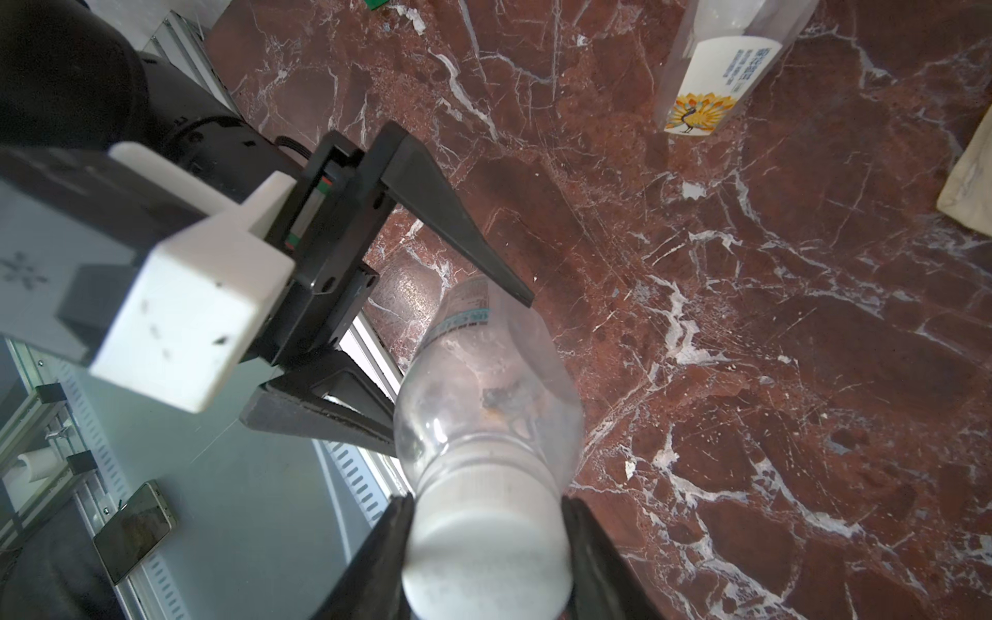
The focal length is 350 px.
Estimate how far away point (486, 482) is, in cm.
7.9
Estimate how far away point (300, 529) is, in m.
0.444
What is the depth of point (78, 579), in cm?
57.3
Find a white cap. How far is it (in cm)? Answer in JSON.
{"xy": [487, 564], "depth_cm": 7.4}
